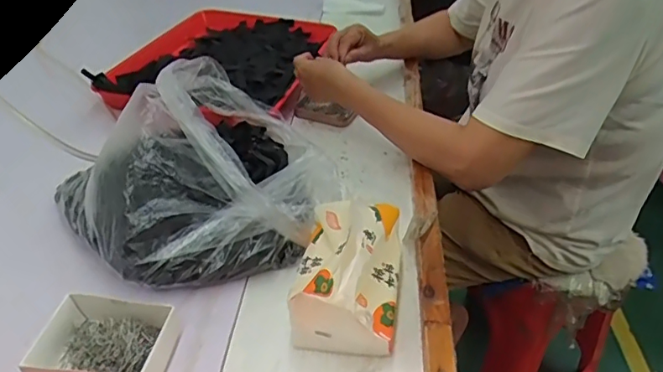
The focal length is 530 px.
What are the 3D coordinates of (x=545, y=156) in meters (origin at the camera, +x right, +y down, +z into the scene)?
(0.282, -0.039, 0.700)

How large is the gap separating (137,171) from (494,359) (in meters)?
0.725

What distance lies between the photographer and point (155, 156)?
0.531 m

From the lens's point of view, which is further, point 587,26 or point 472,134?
point 472,134

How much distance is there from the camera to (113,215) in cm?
51.3

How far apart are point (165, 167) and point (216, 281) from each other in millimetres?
125

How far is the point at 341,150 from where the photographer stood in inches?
29.82

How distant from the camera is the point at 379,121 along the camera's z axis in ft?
2.274

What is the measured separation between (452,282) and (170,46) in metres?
0.675

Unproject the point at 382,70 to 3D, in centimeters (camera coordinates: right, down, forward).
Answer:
(8.2, -18.6, 85.7)

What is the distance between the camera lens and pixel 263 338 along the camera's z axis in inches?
19.70

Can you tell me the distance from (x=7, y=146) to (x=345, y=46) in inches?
18.49

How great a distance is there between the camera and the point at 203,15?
1.071 m

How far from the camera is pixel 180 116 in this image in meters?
0.563

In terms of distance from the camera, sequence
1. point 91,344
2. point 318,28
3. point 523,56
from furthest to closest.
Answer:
1. point 318,28
2. point 523,56
3. point 91,344

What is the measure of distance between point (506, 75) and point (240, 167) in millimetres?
314

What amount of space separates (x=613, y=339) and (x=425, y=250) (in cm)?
90.8

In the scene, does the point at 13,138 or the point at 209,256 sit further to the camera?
the point at 13,138

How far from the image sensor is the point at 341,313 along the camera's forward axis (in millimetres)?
440

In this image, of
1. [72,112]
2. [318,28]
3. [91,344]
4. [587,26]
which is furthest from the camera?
[318,28]

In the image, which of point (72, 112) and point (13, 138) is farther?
point (72, 112)

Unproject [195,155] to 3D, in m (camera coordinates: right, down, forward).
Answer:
(-0.142, -0.032, 0.553)

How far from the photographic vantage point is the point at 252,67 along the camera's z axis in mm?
896
